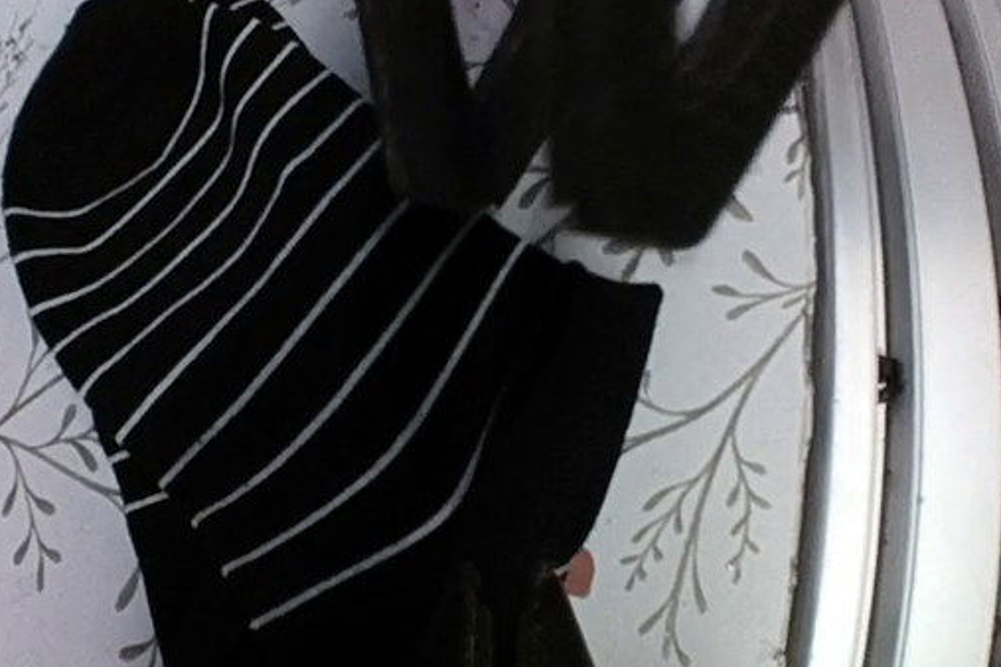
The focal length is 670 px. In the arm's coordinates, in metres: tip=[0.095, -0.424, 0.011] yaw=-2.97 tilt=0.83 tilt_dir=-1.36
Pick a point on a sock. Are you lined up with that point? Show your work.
Sock: pixel (305, 350)
Where the gripper would land if lowered vertically: (508, 596)
Gap right in the image ≈ -0.035 m
Gap up in the image ≈ 0.042 m
Image right, in the arm's axes = (cos(yaw), sin(yaw)) = (cos(-2.97), sin(-2.97)) = (-0.985, -0.171)
Image up, in the arm's axes = (-sin(yaw), cos(yaw)) = (0.171, -0.985)
Move = gap right × image right + gap up × image up = -0.035 × (-0.985, -0.171) + 0.042 × (0.171, -0.985) = (0.042, -0.035) m
New position = tip + move = (0.095, -0.424) + (0.042, -0.035) = (0.137, -0.459) m
Length of the move = √(0.042² + (-0.035)²) = 0.055 m
Lined up (within 0.02 m)? 0.055 ≥ 0.02, so no
